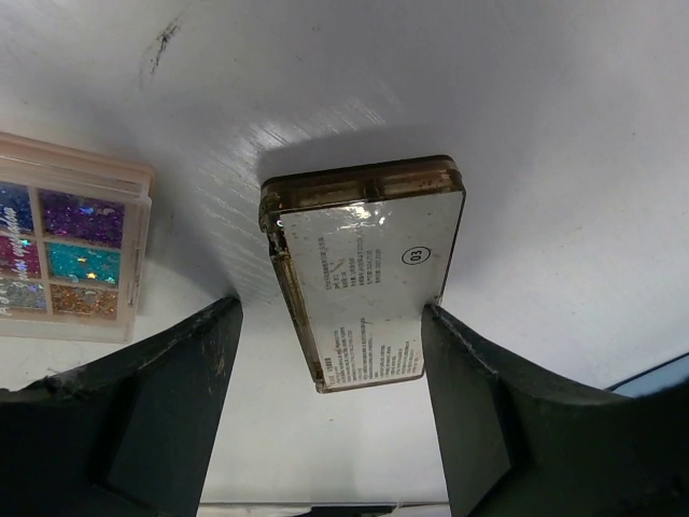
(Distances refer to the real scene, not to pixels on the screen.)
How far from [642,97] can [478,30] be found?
0.158ft

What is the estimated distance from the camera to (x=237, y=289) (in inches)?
5.58

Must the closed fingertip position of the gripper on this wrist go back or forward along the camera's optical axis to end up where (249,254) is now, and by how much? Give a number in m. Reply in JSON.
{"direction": "back", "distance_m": 0.022}

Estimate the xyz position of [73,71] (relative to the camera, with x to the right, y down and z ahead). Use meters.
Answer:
(-0.050, -0.035, 0.078)

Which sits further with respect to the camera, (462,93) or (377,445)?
(377,445)

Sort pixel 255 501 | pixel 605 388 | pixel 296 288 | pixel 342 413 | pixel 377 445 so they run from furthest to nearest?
pixel 255 501, pixel 377 445, pixel 605 388, pixel 342 413, pixel 296 288

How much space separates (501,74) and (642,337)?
208 millimetres

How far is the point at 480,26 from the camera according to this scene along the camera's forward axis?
0.08m

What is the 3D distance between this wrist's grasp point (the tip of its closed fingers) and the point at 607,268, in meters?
0.11

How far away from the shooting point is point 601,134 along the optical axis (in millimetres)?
106

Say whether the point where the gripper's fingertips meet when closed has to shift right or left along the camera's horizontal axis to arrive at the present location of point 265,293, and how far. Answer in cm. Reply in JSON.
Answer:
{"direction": "left", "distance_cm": 2.1}

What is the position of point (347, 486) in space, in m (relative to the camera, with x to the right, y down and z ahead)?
(0.003, 0.274, 0.514)

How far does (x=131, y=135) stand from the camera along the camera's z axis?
89 mm

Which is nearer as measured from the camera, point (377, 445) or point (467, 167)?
point (467, 167)

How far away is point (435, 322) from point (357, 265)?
0.092ft

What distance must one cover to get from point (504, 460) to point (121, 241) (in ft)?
0.33

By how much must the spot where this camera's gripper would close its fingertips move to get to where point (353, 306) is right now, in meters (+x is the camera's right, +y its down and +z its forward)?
(0.009, -0.002, -0.011)

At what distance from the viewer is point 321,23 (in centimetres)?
7.6

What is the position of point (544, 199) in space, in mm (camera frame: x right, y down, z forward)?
(59, -19, 125)

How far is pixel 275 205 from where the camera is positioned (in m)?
0.10

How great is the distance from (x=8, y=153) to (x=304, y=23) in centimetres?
6.5

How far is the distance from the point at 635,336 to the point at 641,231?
4.39 inches

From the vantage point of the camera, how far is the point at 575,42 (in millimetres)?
86

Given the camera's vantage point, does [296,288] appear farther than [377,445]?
No

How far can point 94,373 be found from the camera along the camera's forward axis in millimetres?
82

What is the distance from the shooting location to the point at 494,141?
0.10 m

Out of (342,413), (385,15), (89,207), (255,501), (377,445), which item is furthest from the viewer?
(255,501)
